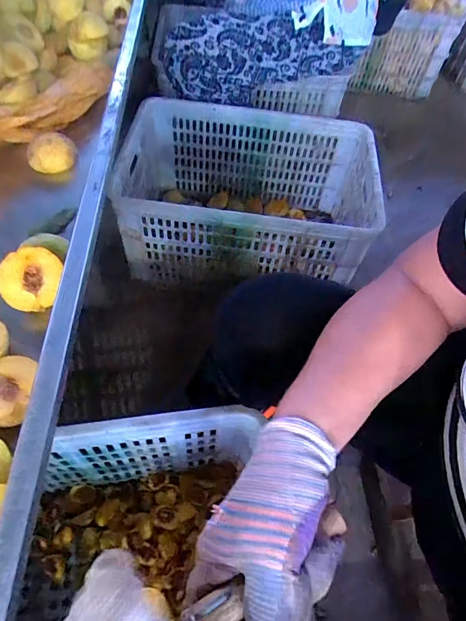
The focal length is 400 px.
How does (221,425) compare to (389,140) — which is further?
(389,140)

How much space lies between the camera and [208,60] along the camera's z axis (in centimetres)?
91.1

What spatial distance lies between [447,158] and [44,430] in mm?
1682

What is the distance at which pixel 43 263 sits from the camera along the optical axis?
42.5cm

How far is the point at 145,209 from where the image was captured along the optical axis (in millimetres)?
760

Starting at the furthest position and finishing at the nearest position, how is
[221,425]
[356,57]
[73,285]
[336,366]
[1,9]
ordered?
[356,57]
[1,9]
[221,425]
[73,285]
[336,366]

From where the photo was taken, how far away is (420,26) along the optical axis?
1409mm

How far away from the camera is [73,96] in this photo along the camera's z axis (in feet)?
2.001

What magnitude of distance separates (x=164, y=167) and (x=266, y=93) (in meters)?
0.338

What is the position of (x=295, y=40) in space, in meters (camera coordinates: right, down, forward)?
(0.147, -0.641, 0.947)

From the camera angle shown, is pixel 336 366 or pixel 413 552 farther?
pixel 413 552

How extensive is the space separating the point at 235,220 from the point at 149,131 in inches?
15.49

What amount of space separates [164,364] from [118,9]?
2.342 ft

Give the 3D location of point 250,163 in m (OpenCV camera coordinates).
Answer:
(0.048, -0.392, 1.063)

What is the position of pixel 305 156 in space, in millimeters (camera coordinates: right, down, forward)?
(189, -402, 1037)

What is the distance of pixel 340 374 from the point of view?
0.974ft

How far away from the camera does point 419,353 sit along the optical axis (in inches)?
12.92

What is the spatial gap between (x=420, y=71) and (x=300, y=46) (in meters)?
0.874

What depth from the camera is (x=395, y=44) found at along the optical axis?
1453 mm

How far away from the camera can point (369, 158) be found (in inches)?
35.92

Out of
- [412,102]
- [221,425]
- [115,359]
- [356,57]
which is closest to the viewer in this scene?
[221,425]

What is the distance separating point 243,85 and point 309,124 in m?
0.198

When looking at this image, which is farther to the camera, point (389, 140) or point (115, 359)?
point (389, 140)
